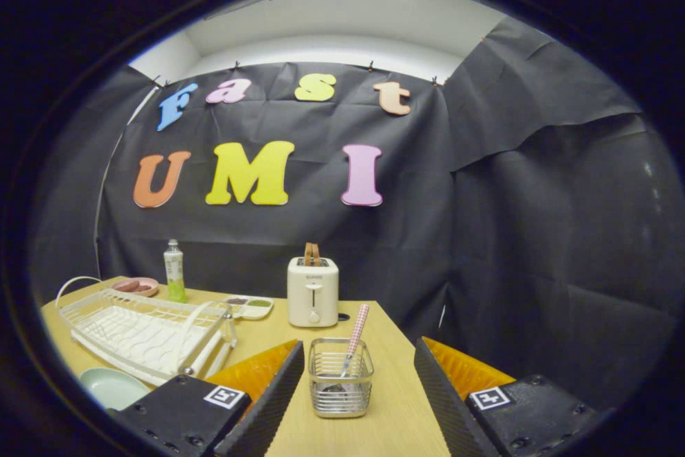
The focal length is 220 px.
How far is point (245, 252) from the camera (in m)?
0.778
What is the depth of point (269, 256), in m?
0.808
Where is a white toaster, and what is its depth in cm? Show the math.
Pixel: (313, 279)
Endpoints: (287, 292), (338, 292)
Size in the image = 338 - 287 = 51 px
Physical size: about 12.0 cm
Distance from the camera = focal length * physical size / size in the image = 220 * 12.0 / 51 = 51.8 cm
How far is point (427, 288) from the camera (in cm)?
98.7
